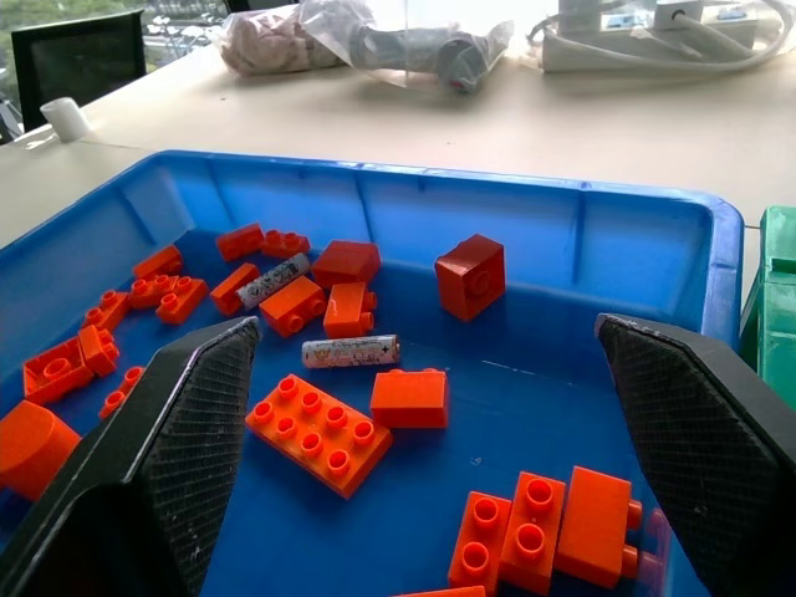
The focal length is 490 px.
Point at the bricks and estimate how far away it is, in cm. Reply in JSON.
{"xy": [320, 433], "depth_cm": 19.9}
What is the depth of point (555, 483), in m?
0.159
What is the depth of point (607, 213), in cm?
20.9
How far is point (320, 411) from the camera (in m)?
0.206
